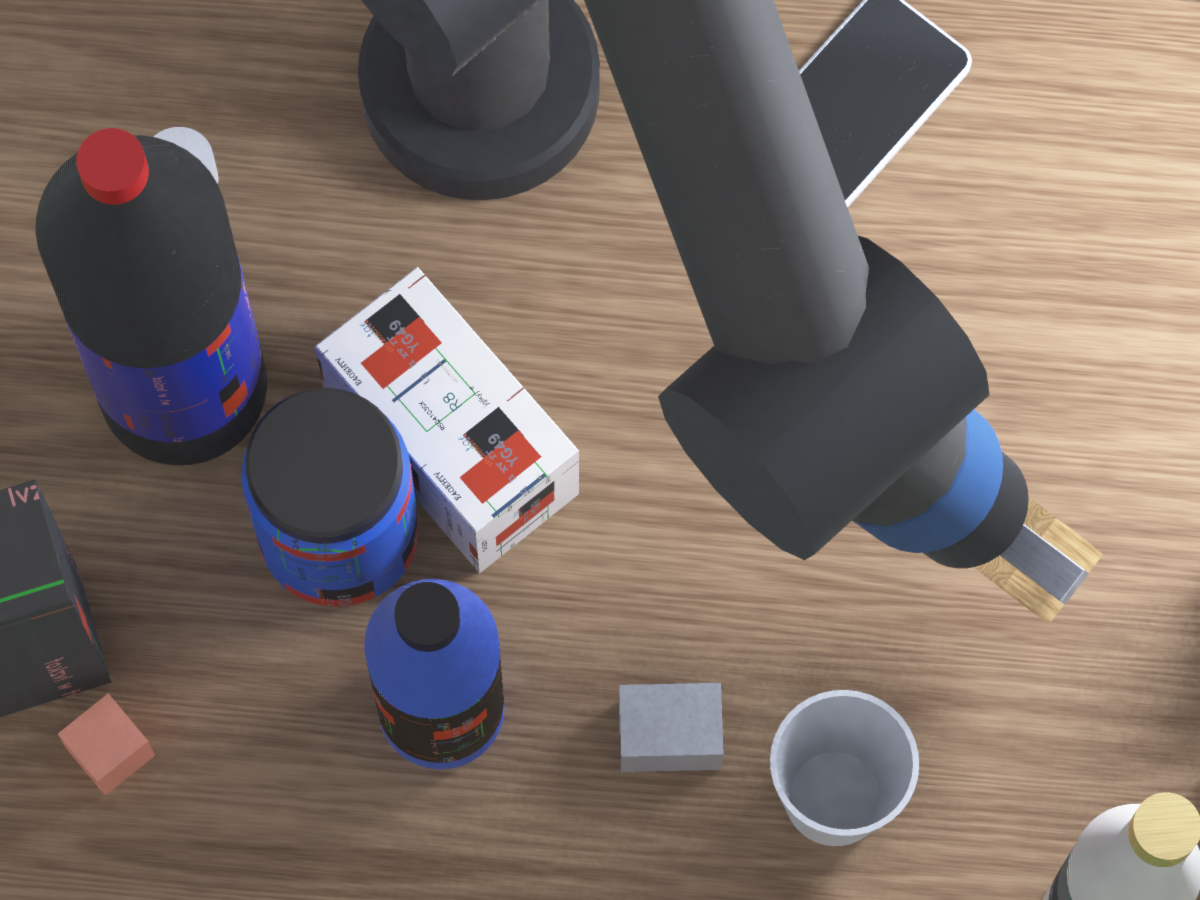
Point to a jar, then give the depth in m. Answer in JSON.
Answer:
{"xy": [331, 497], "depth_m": 1.811}

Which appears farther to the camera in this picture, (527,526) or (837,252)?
(527,526)

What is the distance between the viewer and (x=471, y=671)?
1767 millimetres

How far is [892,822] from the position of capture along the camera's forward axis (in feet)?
6.20

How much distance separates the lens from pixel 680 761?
187.6 centimetres

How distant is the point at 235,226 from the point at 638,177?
0.702ft

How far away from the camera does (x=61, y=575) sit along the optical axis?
1.76 meters

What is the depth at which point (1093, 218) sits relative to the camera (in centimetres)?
198.7

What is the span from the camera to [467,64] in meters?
1.88

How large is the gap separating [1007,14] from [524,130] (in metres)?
0.27

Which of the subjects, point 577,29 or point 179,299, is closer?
point 179,299

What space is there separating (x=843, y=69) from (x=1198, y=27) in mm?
194

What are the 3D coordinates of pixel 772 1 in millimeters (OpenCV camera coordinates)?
(71, -184, 1548)

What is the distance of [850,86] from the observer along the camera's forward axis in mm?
2000

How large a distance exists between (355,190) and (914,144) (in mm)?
297

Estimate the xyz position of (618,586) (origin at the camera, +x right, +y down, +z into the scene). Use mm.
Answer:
(9, 70, 1925)

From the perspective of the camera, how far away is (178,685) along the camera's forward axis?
6.261ft

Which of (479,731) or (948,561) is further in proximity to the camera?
(479,731)
